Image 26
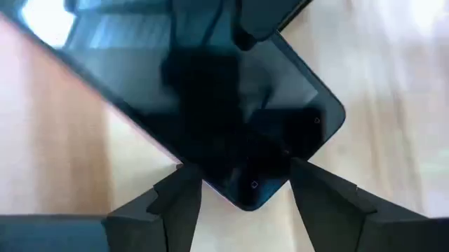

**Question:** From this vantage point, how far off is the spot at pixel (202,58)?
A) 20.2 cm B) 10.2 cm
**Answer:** B

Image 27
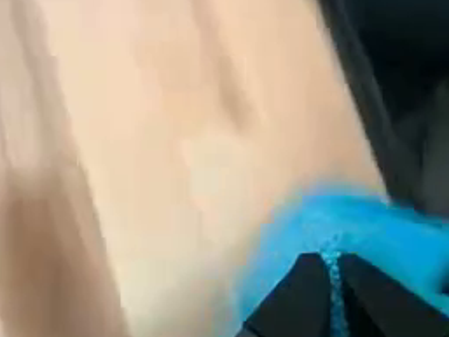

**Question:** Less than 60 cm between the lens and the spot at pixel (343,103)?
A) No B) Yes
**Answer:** B

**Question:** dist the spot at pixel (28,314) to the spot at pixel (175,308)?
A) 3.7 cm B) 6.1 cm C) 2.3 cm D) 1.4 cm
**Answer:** B

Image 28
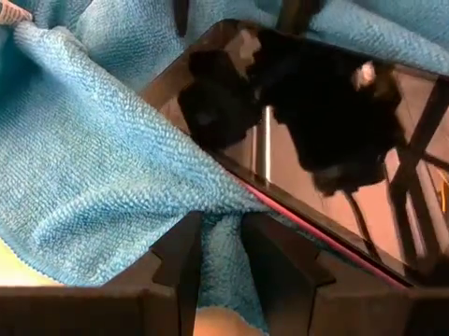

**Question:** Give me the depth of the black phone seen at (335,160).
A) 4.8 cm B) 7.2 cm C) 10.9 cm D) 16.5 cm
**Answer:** C

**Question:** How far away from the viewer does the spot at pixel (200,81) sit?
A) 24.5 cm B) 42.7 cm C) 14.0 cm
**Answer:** C

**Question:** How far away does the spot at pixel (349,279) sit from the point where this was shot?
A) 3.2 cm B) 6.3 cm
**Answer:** B

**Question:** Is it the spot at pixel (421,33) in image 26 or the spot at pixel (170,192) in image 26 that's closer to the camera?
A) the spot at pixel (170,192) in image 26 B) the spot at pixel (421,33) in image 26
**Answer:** A

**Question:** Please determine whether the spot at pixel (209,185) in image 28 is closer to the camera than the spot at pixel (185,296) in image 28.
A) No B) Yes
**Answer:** A

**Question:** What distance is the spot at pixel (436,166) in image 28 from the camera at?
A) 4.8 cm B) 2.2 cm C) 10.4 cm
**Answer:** C

